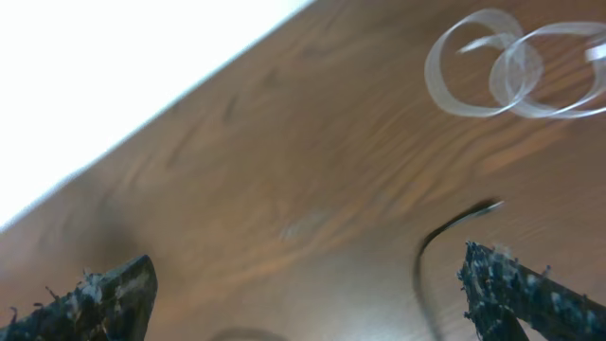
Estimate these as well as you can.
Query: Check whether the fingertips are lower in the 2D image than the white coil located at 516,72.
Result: Yes.
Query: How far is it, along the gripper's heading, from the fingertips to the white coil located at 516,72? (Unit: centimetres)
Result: About 31.2 centimetres.
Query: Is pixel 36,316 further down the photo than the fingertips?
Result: Yes.
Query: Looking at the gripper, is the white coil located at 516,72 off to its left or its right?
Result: Right.
